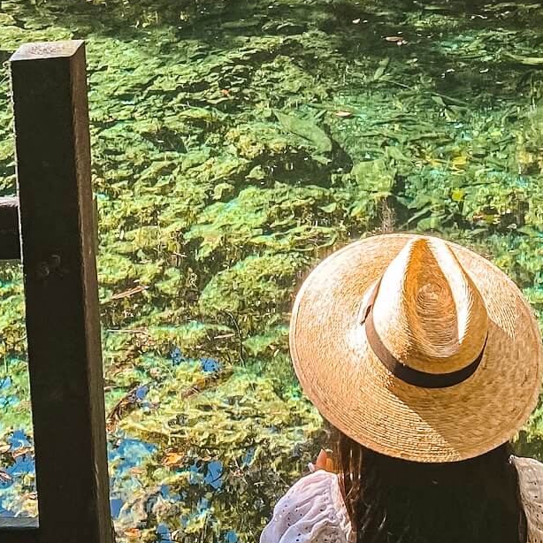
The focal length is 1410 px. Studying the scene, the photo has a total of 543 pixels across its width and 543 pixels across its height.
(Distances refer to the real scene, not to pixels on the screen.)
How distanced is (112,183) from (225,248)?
0.80m

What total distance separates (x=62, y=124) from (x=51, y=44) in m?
0.12

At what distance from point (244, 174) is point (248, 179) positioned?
0.16ft

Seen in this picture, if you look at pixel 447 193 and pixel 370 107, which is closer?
pixel 447 193

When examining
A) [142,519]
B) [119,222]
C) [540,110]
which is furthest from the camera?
[540,110]

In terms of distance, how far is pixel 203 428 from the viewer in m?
3.79

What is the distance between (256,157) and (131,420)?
1.99m

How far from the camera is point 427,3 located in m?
7.50

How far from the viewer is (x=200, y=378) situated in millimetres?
4044

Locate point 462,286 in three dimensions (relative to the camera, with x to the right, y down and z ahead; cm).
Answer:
(22, 2, 164)

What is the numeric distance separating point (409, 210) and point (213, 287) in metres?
0.89

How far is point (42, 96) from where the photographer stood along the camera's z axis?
5.37 ft

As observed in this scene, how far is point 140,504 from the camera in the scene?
346 centimetres

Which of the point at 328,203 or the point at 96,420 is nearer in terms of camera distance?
the point at 96,420

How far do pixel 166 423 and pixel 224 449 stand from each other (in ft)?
0.73

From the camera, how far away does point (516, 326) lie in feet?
5.62

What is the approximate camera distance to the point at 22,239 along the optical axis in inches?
66.2

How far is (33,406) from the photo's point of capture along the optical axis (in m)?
1.69

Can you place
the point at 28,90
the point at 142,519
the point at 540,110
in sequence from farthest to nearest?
1. the point at 540,110
2. the point at 142,519
3. the point at 28,90

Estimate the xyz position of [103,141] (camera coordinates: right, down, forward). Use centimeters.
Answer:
(-70, -54, 591)

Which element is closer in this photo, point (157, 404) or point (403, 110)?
point (157, 404)

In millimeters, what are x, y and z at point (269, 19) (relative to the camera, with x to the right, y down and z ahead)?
(-10, -1321, 7398)

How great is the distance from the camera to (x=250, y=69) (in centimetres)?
668
